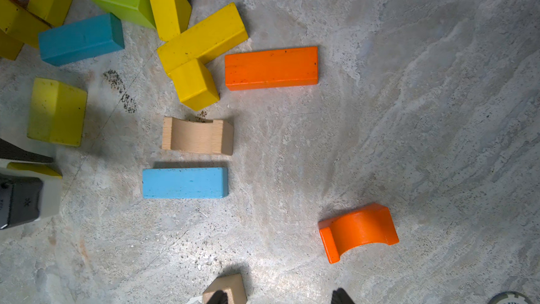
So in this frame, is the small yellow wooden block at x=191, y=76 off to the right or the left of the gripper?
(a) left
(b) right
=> a
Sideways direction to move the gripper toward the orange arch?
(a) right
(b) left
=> a
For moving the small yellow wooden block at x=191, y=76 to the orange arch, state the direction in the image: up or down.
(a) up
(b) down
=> b
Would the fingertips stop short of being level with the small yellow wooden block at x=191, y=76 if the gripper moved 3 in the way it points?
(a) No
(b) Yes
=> b
